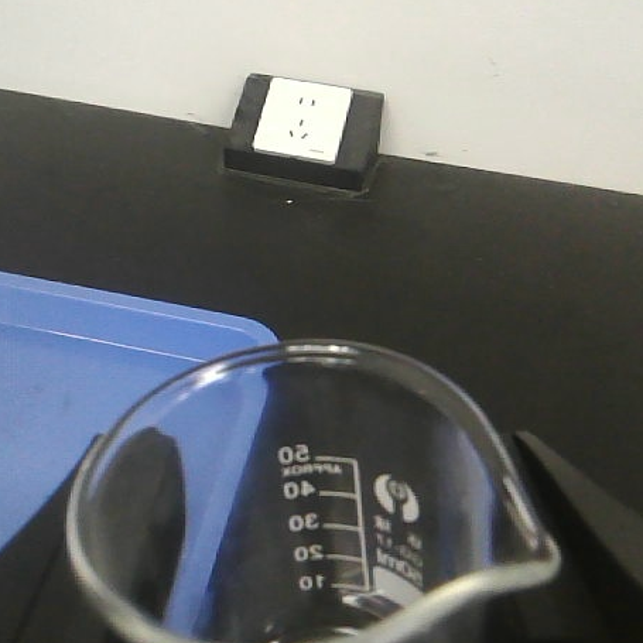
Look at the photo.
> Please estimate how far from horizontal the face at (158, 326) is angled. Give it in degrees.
Approx. 73 degrees.
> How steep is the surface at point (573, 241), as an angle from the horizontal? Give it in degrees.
Approx. 0 degrees.
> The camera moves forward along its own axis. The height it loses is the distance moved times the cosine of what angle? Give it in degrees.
Approx. 49 degrees.
